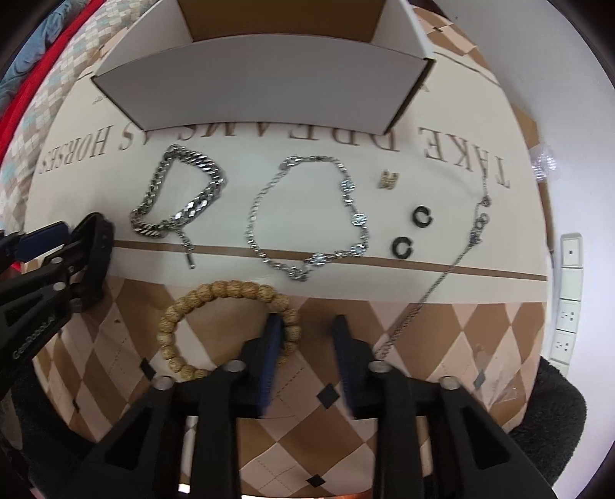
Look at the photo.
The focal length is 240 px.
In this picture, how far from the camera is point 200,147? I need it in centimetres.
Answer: Approximately 13 centimetres.
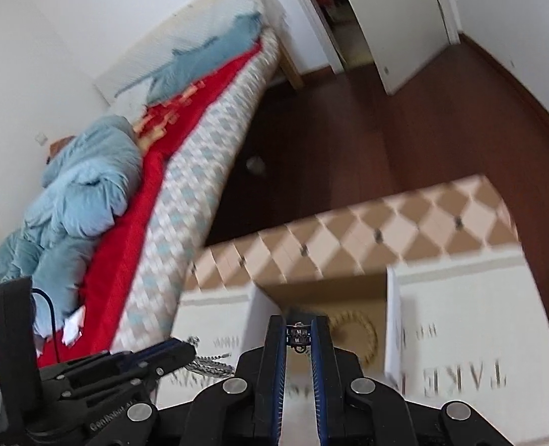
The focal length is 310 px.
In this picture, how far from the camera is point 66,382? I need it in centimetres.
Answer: Approximately 17 centimetres.
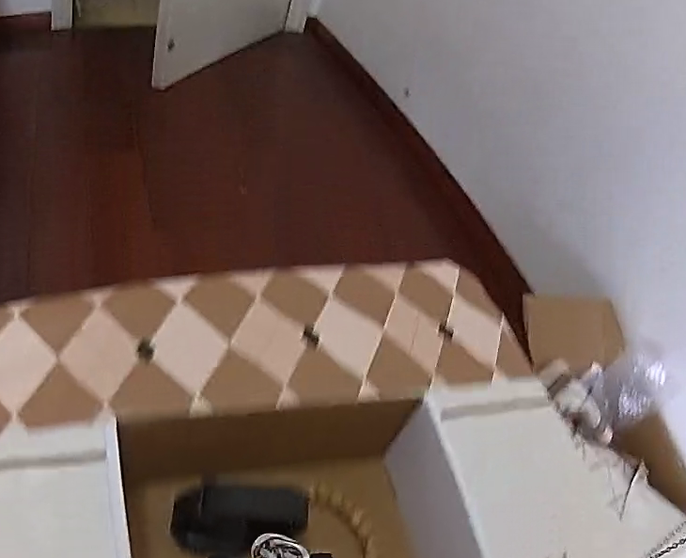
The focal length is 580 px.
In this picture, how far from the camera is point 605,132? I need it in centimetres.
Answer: Approximately 100 centimetres.
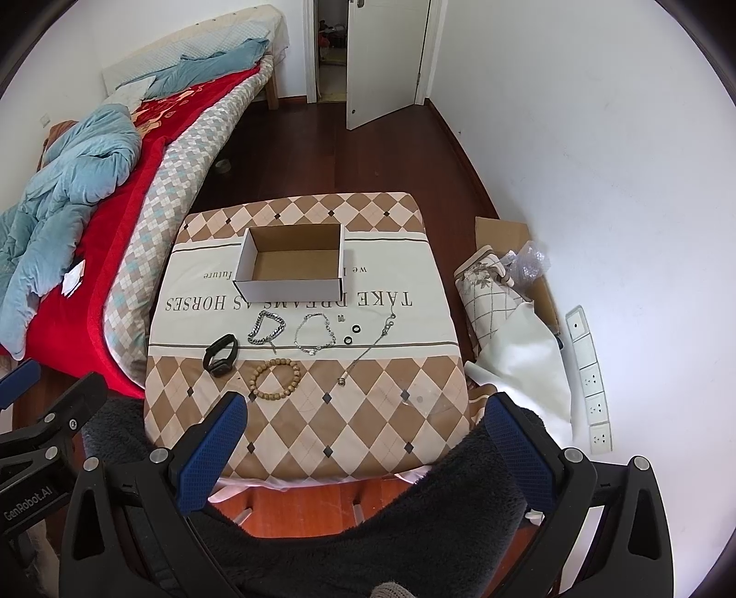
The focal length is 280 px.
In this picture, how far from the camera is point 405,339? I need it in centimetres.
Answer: Approximately 47 centimetres.
